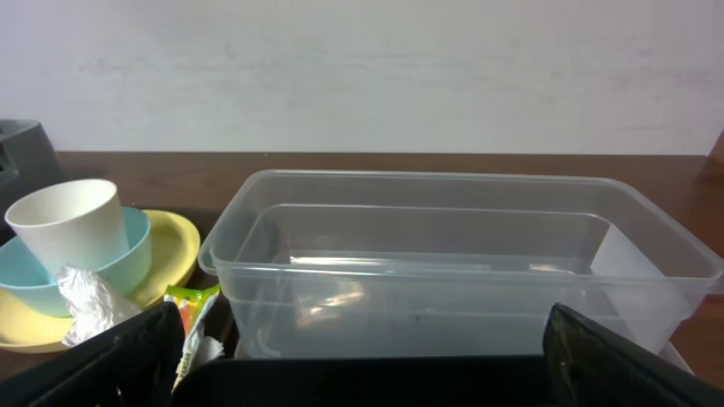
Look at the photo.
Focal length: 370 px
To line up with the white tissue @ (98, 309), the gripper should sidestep left.
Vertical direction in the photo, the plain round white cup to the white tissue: down.
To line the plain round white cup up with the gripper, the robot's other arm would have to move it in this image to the right.
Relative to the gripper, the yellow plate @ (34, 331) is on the left.
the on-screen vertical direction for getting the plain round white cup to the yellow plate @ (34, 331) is down
